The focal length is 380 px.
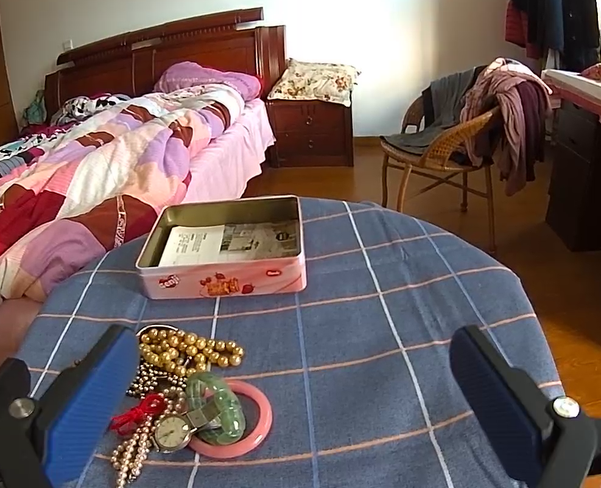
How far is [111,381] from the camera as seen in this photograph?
90 millimetres

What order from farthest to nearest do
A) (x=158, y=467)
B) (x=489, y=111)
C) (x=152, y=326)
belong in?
1. (x=489, y=111)
2. (x=152, y=326)
3. (x=158, y=467)

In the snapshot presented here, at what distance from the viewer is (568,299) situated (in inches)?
44.93

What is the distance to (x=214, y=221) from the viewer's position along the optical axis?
54.0cm

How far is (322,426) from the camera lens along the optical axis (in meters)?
0.272

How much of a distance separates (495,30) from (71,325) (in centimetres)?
285.0

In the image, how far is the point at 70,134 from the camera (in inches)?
48.53

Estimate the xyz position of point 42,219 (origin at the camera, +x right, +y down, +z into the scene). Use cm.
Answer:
(-69.1, -5.5, 82.7)

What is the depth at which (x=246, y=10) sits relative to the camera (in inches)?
83.53

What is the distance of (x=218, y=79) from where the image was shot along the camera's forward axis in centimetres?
196.0

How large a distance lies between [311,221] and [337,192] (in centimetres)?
153.7

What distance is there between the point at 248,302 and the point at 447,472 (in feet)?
0.907

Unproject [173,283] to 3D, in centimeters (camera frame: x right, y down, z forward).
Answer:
(-14.6, 4.7, 41.2)

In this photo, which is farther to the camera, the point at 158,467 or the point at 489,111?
the point at 489,111

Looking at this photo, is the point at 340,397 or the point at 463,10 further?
the point at 463,10

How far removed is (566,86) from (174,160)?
1.514m

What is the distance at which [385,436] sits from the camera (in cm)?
25.4
